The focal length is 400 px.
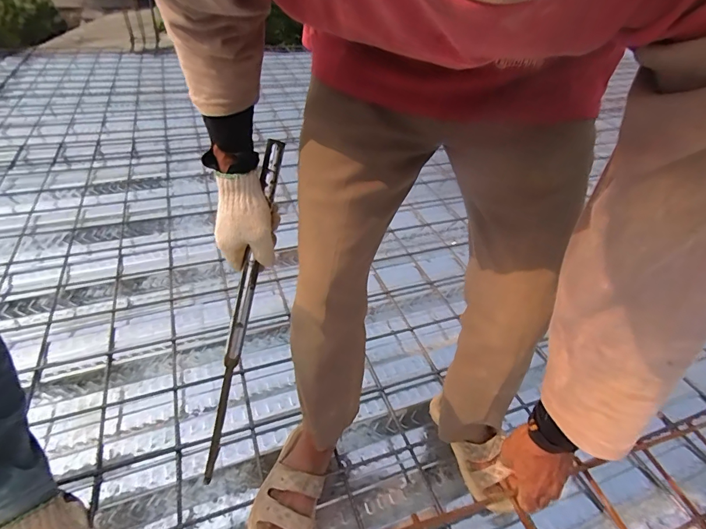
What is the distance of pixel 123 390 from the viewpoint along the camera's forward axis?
3.319 feet

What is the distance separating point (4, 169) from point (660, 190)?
2.314 metres

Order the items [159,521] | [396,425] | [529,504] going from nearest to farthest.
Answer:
[529,504] < [159,521] < [396,425]

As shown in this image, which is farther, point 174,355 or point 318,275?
point 174,355

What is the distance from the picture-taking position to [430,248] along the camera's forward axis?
163.2cm

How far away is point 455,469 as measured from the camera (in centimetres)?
89.4

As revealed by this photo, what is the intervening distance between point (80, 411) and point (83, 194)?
1.120 m

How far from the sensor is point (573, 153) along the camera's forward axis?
0.470 meters

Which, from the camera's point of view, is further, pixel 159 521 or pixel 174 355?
pixel 174 355

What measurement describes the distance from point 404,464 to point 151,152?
1945 millimetres

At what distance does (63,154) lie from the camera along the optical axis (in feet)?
6.352

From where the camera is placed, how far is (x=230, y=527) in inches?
31.43

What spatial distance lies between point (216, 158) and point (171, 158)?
179.1cm

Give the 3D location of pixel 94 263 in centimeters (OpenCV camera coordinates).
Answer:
(-86.4, -0.5, 134.6)

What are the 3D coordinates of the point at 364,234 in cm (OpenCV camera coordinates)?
(1.6, -4.1, 55.2)

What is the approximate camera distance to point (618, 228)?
0.277 m

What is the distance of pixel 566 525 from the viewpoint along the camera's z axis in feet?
2.693

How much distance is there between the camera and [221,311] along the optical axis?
1177 millimetres

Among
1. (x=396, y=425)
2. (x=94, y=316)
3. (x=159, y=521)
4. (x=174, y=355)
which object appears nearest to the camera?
(x=159, y=521)

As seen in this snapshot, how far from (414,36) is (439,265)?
1.319 meters

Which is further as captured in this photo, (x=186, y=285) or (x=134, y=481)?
(x=186, y=285)

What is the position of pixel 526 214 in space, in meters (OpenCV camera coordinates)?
(0.211, -0.061, 0.489)

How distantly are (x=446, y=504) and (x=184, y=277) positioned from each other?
3.304ft
